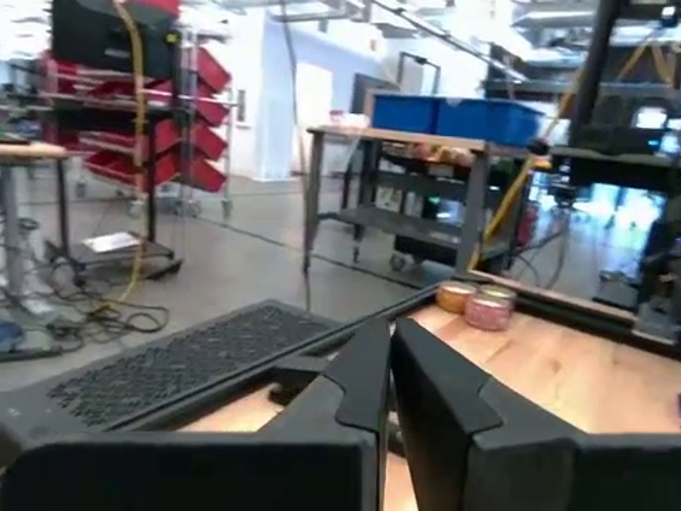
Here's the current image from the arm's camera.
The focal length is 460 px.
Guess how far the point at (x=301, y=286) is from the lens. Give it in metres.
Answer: The depth is 3.10 metres.
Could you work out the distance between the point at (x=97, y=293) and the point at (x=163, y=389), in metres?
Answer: ~2.20 metres
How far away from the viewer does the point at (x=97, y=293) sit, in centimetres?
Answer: The point at (x=97, y=293) sits about 263 centimetres away.
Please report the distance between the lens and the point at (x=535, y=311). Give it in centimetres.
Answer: Approximately 75 centimetres.
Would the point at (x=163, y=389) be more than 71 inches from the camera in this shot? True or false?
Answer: False.
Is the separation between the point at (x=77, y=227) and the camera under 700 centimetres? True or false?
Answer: True.
